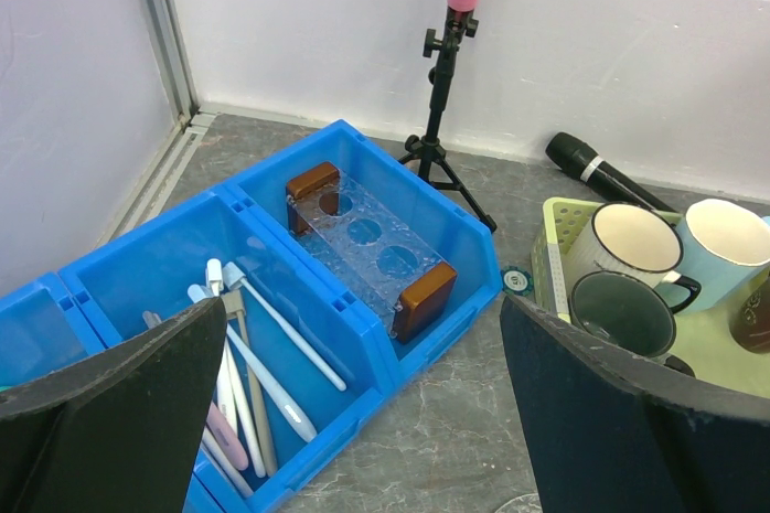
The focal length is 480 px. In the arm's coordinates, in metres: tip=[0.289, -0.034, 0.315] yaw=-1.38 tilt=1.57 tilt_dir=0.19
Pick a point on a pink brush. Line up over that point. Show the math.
Pink brush: at (226, 440)
Spot straight below the gripper: (334, 508)
Offset right in the picture ≈ -0.091 m
Offset up in the picture ≈ 0.046 m
Picture right, in the arm's axes = (cos(yaw), sin(yaw)) = (cos(-1.38), sin(-1.38)) = (0.190, -0.982)
Picture up, in the arm's axes = (-sin(yaw), cos(yaw)) = (0.982, 0.190)
Move = offset right · picture right + offset up · picture up = -0.091 · (0.190, -0.982) + 0.046 · (0.982, 0.190) = (0.028, 0.098) m
New position = tip + move = (0.289, -0.034) + (0.028, 0.098) = (0.317, 0.064) m
Length of the move = √(0.028² + 0.098²) = 0.102 m
Lined up to begin with (within 0.02 m)? 0.102 ≥ 0.02, so no
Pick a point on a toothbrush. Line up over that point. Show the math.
Toothbrush: at (233, 275)
Spot straight below the gripper: (334, 508)
Offset right in the picture ≈ -0.112 m
Offset up in the picture ≈ 0.211 m
Picture right, in the arm's axes = (cos(yaw), sin(yaw)) = (cos(-1.38), sin(-1.38)) = (0.190, -0.982)
Picture up, in the arm's axes = (-sin(yaw), cos(yaw)) = (0.982, 0.190)
Move = offset right · picture right + offset up · picture up = -0.112 · (0.190, -0.982) + 0.211 · (0.982, 0.190) = (0.186, 0.150) m
New position = tip + move = (0.289, -0.034) + (0.186, 0.150) = (0.475, 0.116) m
Length of the move = √(0.186² + 0.150²) = 0.239 m
Lined up to begin with (within 0.02 m)? 0.239 ≥ 0.02, so no
